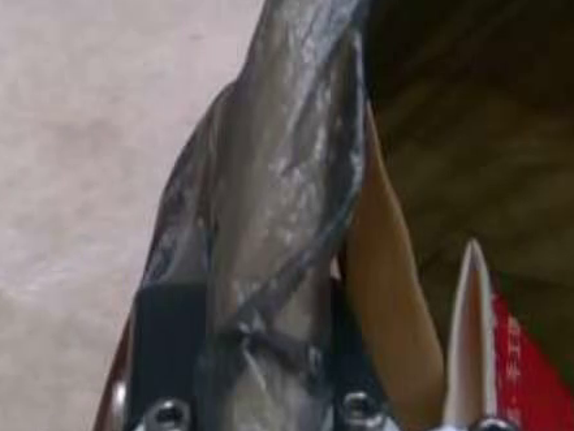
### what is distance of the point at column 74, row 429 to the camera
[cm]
47.5

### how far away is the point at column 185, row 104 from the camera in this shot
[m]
0.781

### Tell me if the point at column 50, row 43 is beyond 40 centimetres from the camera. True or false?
True

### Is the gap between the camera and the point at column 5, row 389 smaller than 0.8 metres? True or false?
True

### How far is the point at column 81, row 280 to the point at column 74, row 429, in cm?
12.7

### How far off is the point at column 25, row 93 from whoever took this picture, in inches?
28.6

